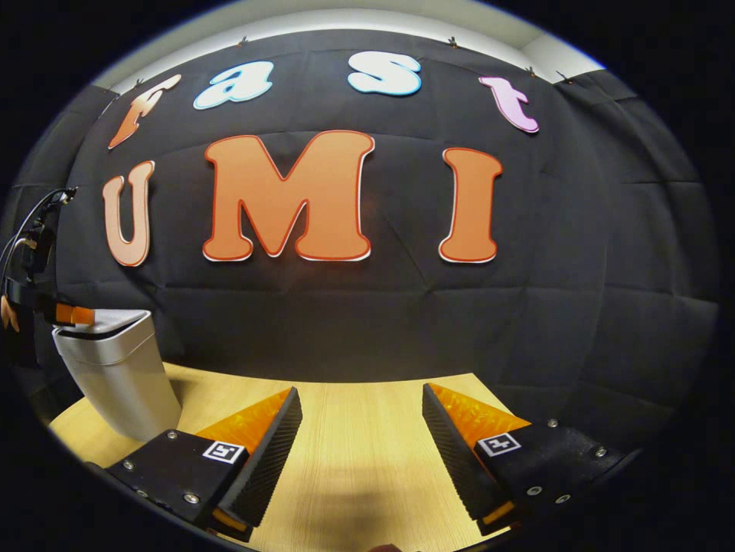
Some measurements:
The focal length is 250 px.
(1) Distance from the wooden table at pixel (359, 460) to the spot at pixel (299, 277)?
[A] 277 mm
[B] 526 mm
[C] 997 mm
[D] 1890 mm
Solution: B
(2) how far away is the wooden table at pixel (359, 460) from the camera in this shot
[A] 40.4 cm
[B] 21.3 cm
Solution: A
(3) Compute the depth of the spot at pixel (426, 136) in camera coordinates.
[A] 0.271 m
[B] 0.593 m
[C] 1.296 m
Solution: B
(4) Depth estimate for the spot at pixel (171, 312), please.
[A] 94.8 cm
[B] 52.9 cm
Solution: B
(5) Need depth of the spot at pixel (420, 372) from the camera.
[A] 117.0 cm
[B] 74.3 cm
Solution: B
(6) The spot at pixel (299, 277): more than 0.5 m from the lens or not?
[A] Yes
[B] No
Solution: A
